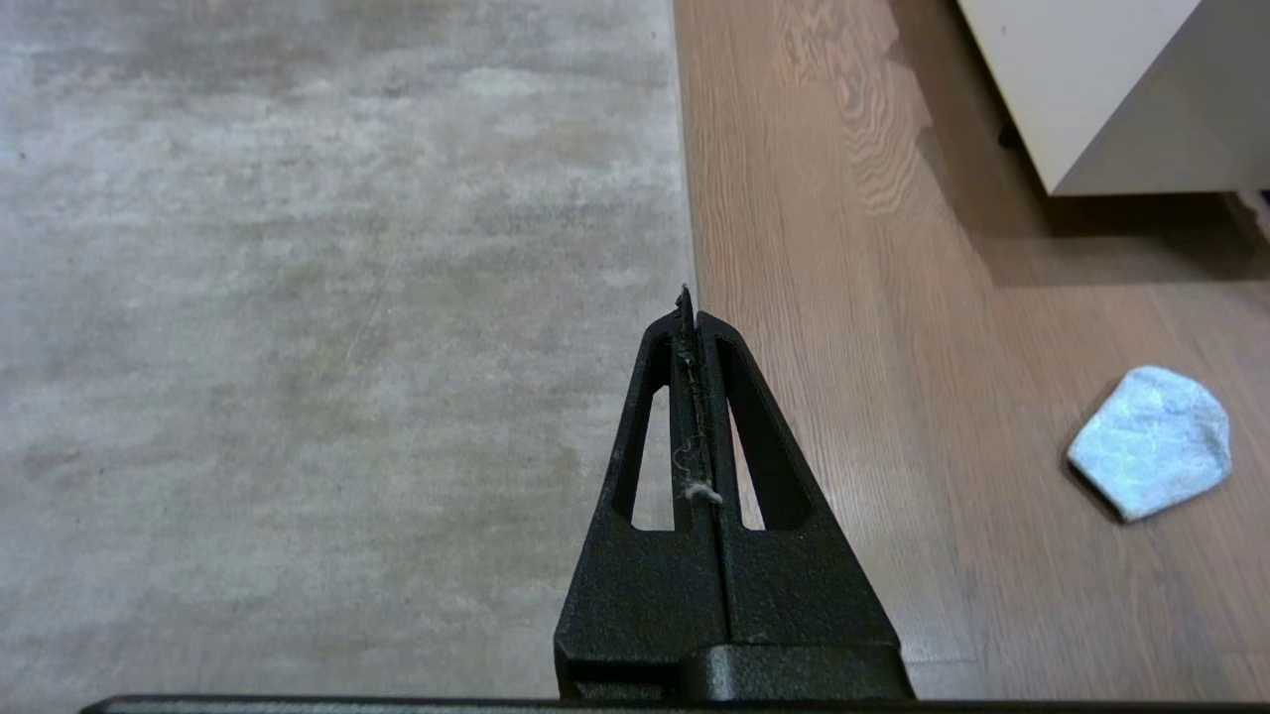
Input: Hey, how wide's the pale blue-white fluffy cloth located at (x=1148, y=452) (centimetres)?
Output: It measures about 16.9 cm.
